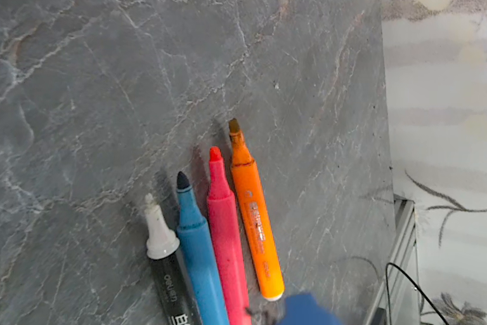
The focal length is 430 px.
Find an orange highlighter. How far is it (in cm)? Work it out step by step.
Position in the image: (257, 227)
Endpoints: (232, 120), (274, 300)
Apparent size = √((274 - 232)² + (300 - 120)²) = 185 px
True size ≈ 11.8 cm
Depth = focal length × true size / apparent size = 430 × 11.8 / 185 = 27.4 cm
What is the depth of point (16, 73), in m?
0.142
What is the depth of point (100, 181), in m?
0.173
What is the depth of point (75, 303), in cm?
16.4
